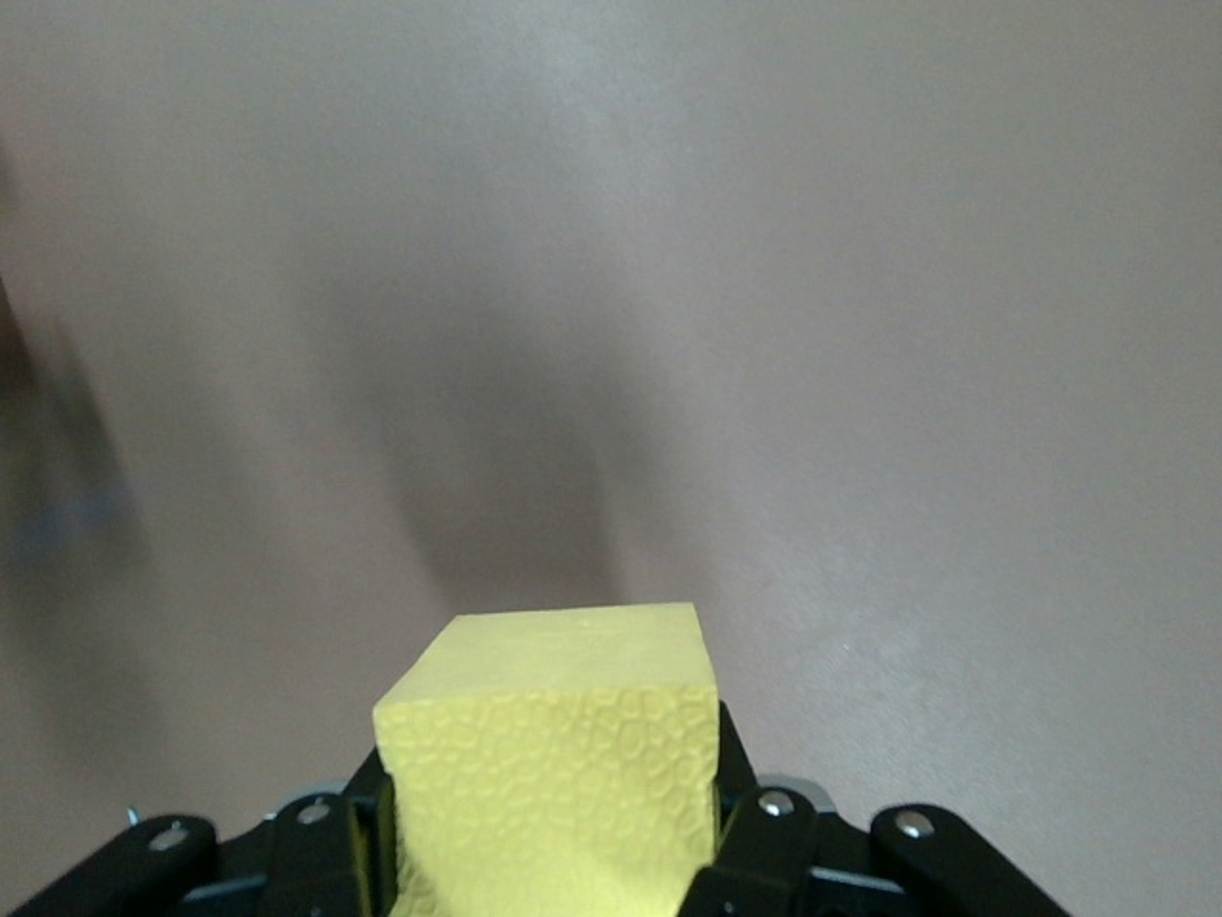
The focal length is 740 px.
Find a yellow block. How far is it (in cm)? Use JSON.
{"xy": [548, 736], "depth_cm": 12.3}
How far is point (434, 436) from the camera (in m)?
0.295
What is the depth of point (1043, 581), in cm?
27.0
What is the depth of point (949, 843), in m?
0.101
